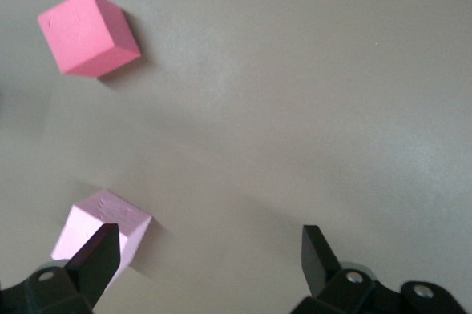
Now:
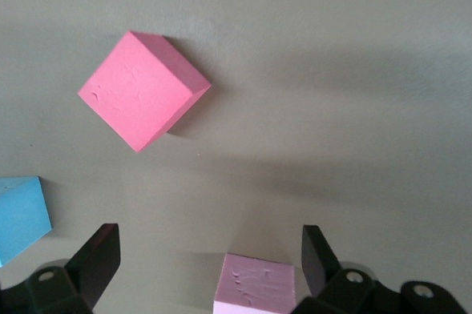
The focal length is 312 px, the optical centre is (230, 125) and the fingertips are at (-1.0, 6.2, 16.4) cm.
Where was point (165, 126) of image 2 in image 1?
[91, 64]
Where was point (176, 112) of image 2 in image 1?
[100, 55]
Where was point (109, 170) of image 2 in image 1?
[42, 92]
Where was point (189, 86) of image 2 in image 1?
[115, 40]
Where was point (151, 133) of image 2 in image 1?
[77, 62]
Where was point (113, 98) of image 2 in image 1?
[60, 29]
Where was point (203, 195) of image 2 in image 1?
[105, 135]
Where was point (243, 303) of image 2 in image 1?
[95, 215]
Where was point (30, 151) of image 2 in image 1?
out of view
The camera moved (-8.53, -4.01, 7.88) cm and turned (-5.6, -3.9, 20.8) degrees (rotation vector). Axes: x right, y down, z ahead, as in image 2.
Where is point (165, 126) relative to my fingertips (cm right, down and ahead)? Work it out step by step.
Same point in image 1: (91, 64)
Lens distortion: small
Without the rotation = (91, 64) rotated by (5.6, 3.9, -20.8) degrees = (96, 84)
Shift in x = 96 - 165 = -69 px
Pixels from centre = 96 - 230 = -134 px
Depth = (focal length · move right - pixels from centre · move ahead) / shift = (312 · (-8.53) - (-134) · 7.88) / (-69) = (-2661.36 - (-1055.92)) / (-69) = -1605.44 / (-69) = 23.3 cm
Right of the camera = (x - centre x) · depth / focal length = (165 - 230) · 23.3 / 312 = -4.9 cm
Down from the camera = (y - centre y) · depth / focal length = (126 - 125) · 23.3 / 312 = 0.1 cm
From the fingertips = (right, down, depth) - fingertips = (-4.9, 0.1, 23.3) - (-1.0, 6.2, 16.4) = (-3.9, -6.1, 6.9) cm
Is that point where the fingertips would close? no
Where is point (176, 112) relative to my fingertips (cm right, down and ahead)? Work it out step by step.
Same point in image 1: (100, 55)
Lens distortion: small
Without the rotation = (100, 55) rotated by (5.6, 3.9, -20.8) degrees = (100, 72)
Shift in x = 100 - 176 = -76 px
Pixels from centre = 100 - 230 = -130 px
Depth = (focal length · move right - pixels from centre · move ahead) / shift = (312 · (-8.53) - (-130) · 7.88) / (-76) = (-2661.36 - (-1024.4)) / (-76) = -1636.96 / (-76) = 21.5 cm
Right of the camera = (x - centre x) · depth / focal length = (176 - 230) · 21.5 / 312 = -3.7 cm
Down from the camera = (y - centre y) · depth / focal length = (112 - 125) · 21.5 / 312 = -0.9 cm
From the fingertips = (right, down, depth) - fingertips = (-3.7, -0.9, 21.5) - (-1.0, 6.2, 16.4) = (-2.7, -7.1, 5.1) cm
Is that point where the fingertips would close? no
